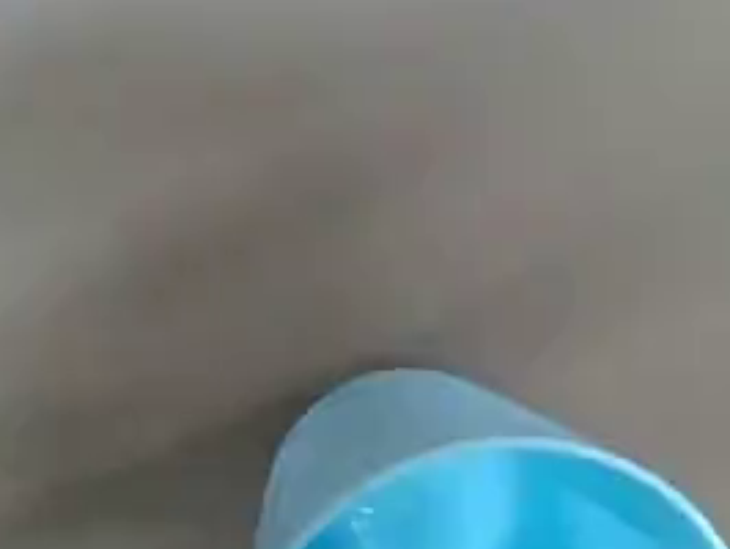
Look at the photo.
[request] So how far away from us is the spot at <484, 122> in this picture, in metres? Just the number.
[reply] 0.22
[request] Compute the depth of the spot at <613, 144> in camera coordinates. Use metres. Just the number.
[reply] 0.23
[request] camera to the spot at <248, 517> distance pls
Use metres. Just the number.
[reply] 0.23
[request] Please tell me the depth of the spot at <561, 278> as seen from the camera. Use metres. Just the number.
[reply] 0.23
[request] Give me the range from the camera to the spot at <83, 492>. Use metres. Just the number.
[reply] 0.22
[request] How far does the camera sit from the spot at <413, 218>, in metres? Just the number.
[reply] 0.22
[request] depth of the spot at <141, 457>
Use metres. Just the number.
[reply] 0.22
